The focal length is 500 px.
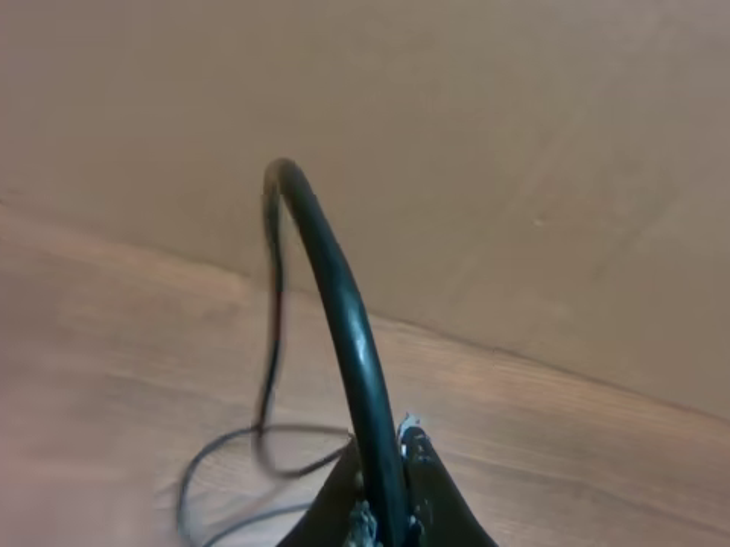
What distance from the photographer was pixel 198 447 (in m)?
0.492

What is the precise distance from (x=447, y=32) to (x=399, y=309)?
351 millimetres

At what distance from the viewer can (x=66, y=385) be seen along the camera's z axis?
494mm

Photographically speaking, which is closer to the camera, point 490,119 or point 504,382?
point 490,119

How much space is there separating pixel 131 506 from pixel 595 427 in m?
0.550

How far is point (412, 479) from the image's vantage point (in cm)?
7.2

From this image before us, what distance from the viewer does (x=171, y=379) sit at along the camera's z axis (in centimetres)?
52.6

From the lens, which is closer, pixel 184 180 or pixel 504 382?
pixel 184 180

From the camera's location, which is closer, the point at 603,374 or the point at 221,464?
the point at 221,464

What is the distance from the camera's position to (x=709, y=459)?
66.2cm

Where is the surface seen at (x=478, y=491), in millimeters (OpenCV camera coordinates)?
(127, 244, 542)

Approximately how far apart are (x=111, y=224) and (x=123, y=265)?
2.23 inches

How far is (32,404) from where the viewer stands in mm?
476

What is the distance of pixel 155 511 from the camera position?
1.472ft

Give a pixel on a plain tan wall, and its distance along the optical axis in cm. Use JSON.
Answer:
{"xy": [595, 183], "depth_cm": 45.9}

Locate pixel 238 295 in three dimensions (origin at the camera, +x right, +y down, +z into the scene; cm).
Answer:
(-15.3, 2.7, 61.3)

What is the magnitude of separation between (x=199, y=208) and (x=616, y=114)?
43.6cm

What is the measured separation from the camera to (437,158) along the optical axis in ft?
1.545
